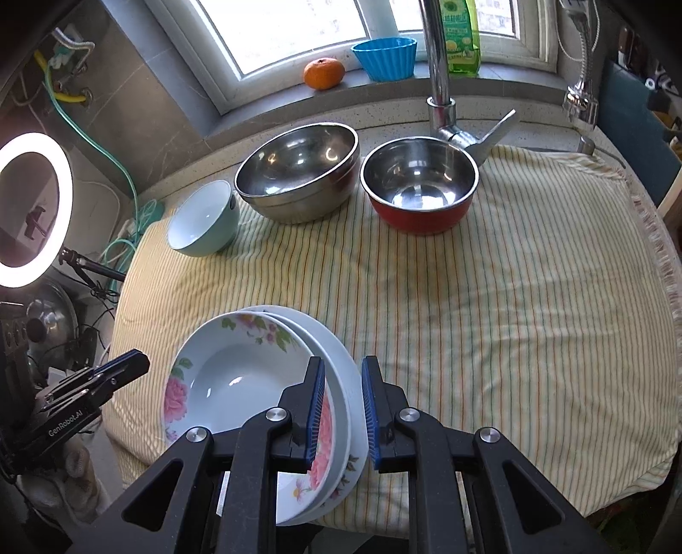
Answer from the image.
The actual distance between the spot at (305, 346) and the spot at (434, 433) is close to 12.4 cm.
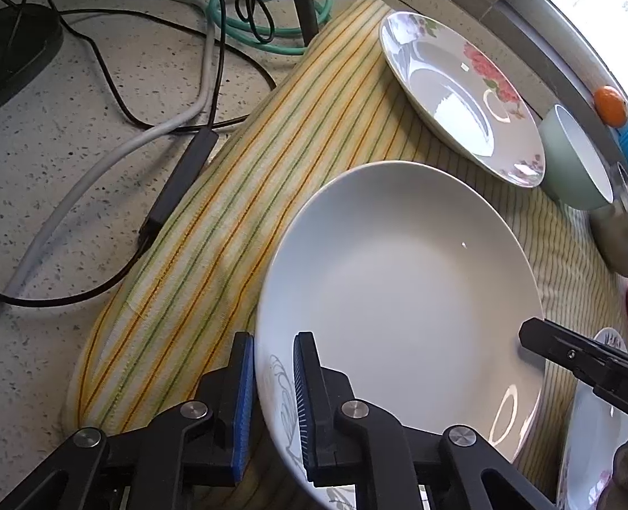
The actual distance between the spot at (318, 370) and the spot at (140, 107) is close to 19.5 cm.
